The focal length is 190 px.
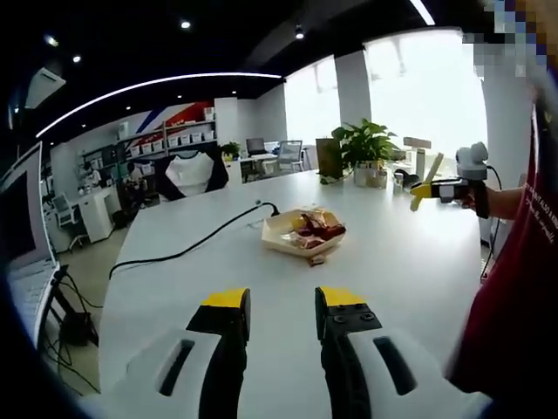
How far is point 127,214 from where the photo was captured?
249.4 cm

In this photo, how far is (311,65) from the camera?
8.966 feet

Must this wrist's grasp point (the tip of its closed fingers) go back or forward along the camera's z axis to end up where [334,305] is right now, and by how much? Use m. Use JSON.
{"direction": "back", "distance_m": 0.040}

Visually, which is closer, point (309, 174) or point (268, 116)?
point (309, 174)

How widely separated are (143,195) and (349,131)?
4181 millimetres

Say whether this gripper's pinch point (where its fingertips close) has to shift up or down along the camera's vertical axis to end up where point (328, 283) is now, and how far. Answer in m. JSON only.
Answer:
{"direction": "down", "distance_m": 0.086}

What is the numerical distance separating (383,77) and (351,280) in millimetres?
2790

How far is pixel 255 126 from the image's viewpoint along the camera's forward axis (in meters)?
4.874

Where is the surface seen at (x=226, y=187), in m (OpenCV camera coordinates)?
(-0.362, -0.127, 1.102)

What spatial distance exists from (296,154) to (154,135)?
3.741 m

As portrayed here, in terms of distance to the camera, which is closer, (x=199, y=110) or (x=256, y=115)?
(x=199, y=110)

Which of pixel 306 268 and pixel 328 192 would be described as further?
pixel 328 192

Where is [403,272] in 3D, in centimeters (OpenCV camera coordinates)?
(23.6, 12.9, 29.2)

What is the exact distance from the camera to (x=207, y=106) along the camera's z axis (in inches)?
162.37

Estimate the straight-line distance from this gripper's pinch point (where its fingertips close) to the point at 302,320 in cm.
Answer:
16.0

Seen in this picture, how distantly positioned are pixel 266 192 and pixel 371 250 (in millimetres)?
613

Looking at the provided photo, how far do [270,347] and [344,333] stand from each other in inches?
7.39

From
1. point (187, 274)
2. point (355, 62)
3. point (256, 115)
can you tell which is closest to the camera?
point (187, 274)

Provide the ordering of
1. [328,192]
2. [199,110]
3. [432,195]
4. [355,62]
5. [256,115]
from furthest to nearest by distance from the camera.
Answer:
[256,115] > [199,110] > [355,62] > [328,192] > [432,195]

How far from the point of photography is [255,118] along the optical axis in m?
4.828

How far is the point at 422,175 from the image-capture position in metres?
0.908

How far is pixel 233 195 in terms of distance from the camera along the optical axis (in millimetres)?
895

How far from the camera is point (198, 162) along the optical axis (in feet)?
3.402

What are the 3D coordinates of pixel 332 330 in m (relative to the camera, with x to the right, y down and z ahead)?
(0.021, 0.054, 0.066)

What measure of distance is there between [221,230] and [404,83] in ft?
8.835

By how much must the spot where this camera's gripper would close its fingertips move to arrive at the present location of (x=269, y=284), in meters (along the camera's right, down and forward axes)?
(-0.024, 0.088, 0.188)

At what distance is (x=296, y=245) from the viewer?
38.1 centimetres
